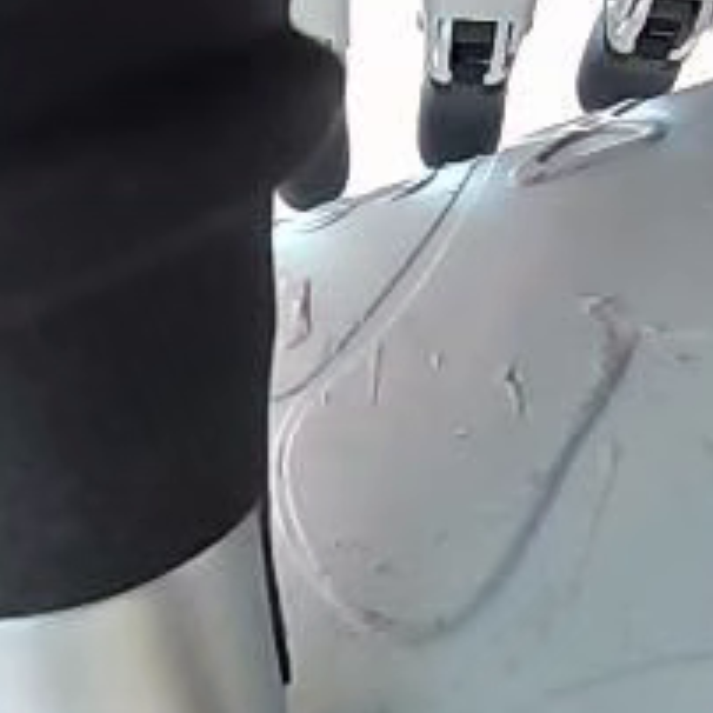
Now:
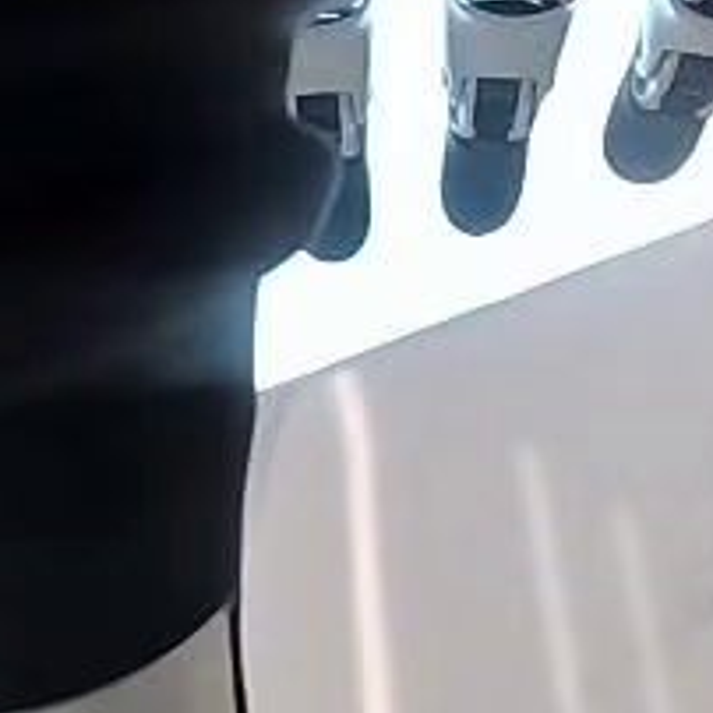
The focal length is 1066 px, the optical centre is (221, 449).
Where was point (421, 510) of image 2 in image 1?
hidden
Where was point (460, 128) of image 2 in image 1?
moved
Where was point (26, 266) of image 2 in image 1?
on the gripper
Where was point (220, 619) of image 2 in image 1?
on the gripper
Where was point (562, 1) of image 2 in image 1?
moved
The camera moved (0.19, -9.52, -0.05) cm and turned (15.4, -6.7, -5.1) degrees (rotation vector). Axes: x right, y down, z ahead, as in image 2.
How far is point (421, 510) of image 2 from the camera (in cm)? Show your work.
Same point in image 1: hidden, so can't triangulate
Estimated depth ≈ 97.3 cm
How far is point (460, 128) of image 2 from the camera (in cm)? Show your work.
Same point in image 1: it moved, so can't triangulate
Estimated depth ≈ 18.1 cm
